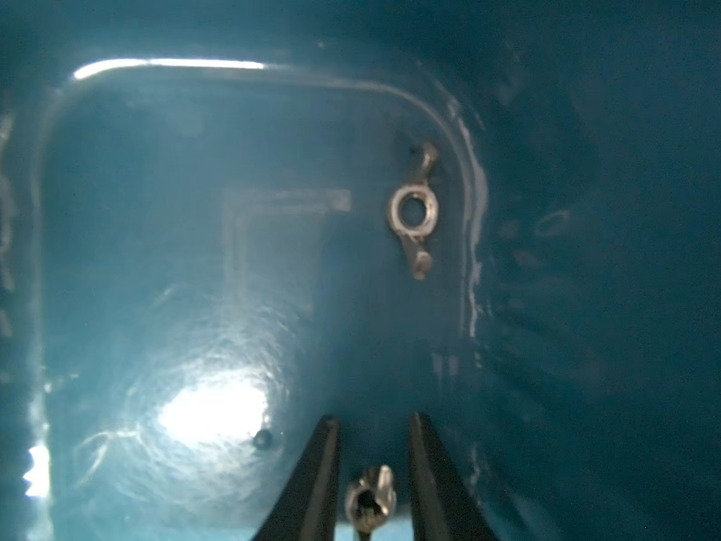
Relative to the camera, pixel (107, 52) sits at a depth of 8.6 centimeters.
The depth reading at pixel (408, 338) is 10.1 centimeters.
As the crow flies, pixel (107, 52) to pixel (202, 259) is 6.1 centimeters.
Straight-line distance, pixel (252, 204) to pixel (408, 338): 6.4 centimeters.
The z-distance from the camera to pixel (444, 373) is 10.2 centimeters.
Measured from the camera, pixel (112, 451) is 9.4 centimeters away.
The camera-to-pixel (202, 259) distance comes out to 9.3 centimeters.
